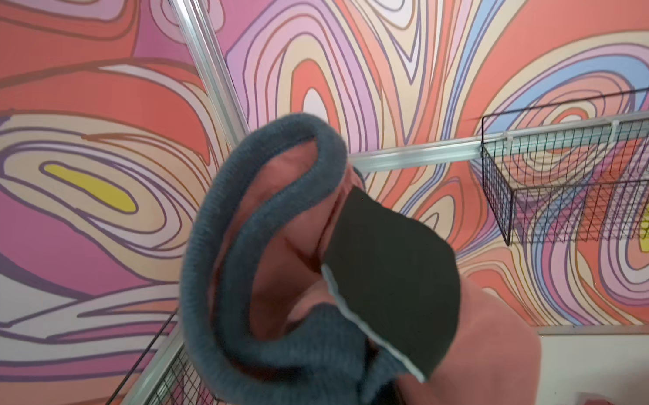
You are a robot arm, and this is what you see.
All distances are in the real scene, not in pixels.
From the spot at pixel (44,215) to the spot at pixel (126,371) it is 0.184 m.
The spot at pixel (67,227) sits 0.322 m from the camera.
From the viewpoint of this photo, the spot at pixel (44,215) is 0.306 m away.
